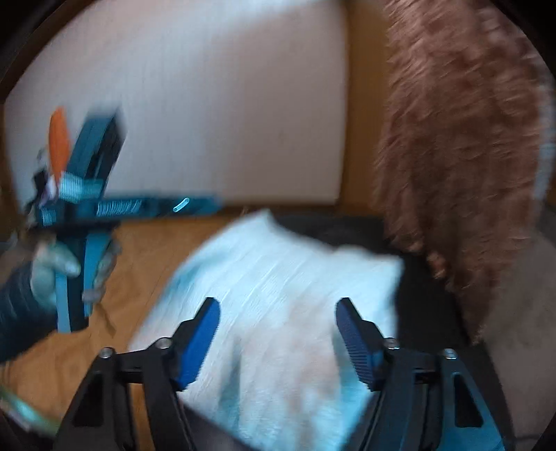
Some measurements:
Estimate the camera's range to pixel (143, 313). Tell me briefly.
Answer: Pixel (143, 313) appears at a camera distance of 1.09 metres.
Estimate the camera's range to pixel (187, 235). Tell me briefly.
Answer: Pixel (187, 235) appears at a camera distance of 1.76 metres.
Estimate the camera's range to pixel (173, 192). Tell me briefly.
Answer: Pixel (173, 192) appears at a camera distance of 1.74 metres.
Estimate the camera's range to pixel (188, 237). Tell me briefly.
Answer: Pixel (188, 237) appears at a camera distance of 1.73 metres.
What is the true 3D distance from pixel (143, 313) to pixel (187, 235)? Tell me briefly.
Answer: distance from pixel (143, 313) to pixel (187, 235) is roughly 0.84 metres
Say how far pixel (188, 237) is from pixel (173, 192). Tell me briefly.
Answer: Measured in 3D, the distance from pixel (188, 237) to pixel (173, 192) is 0.45 metres.
